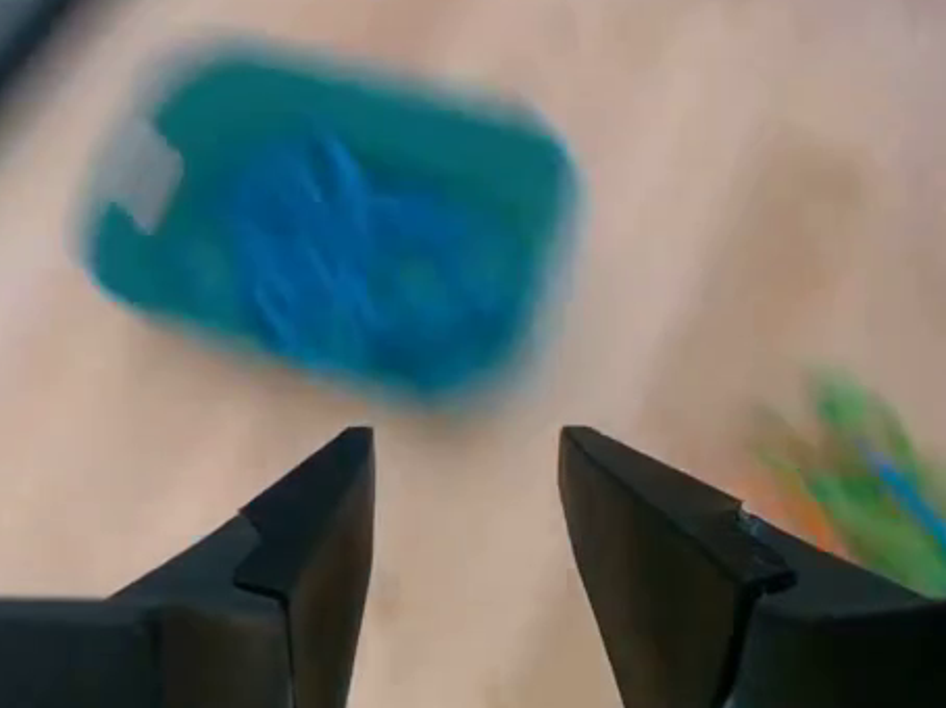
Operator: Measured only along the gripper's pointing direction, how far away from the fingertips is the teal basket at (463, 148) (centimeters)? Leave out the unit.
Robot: 15.6
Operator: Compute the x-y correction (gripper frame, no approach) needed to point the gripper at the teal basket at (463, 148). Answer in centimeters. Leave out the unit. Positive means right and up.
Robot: 1.0, 4.0
